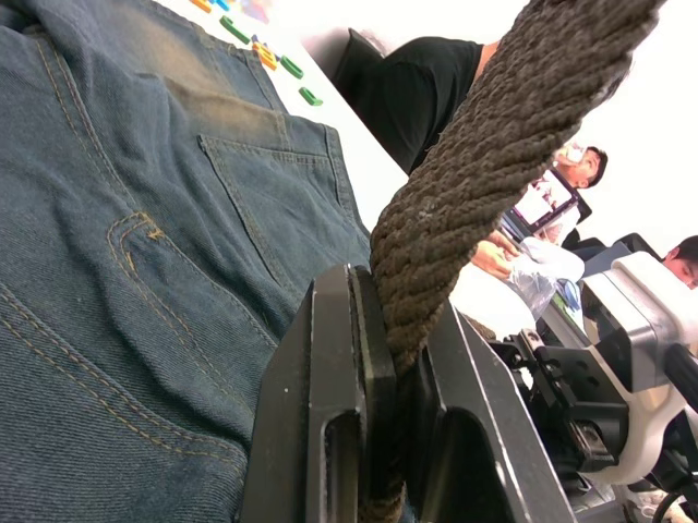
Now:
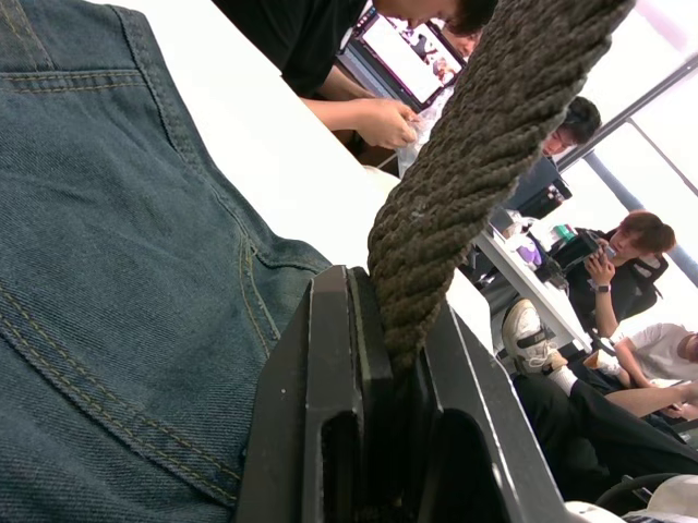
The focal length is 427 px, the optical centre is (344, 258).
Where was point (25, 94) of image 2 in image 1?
[277, 161]
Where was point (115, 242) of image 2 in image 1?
[308, 240]
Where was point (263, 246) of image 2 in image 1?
hidden
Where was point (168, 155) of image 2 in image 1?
[336, 207]
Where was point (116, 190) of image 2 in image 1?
[311, 216]
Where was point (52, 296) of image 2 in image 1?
[282, 252]
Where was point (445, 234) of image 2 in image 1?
on the gripper
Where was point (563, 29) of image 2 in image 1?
on the gripper
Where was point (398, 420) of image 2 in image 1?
on the gripper
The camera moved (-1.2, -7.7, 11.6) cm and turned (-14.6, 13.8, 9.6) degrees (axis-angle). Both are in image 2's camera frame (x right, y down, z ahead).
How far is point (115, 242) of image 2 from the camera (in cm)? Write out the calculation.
Same point in image 1: (308, 240)
Lens distortion: small
Corrected for the turn = (308, 240) rotated by (14.6, -13.8, -9.6) degrees = (183, 140)
Parallax in y = 140 - 242 = -102 px
Pixels from centre = 140 - 258 = -118 px
Depth = (focal length * move down - pixels from centre * move ahead) / parallax = (427 * (-7.7) - (-118) * 11.6) / (-102) = (-3287.9 - (-1368.8)) / (-102) = -1919.1 / (-102) = 18.8 cm
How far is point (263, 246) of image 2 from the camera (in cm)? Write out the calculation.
Same point in image 1: hidden, so can't triangulate
Estimated depth ≈ 26.8 cm
